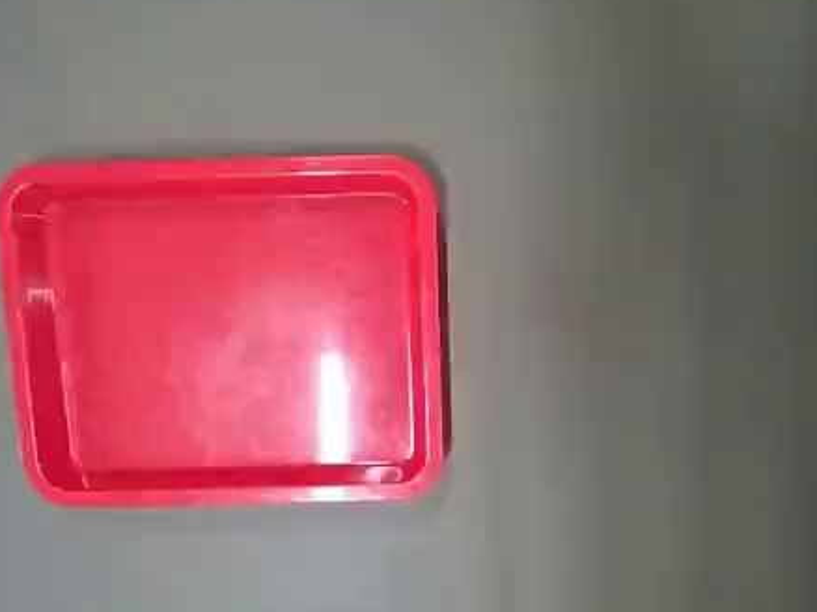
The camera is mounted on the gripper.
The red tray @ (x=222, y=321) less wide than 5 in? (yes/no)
No.

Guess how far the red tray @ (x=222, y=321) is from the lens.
589 mm.

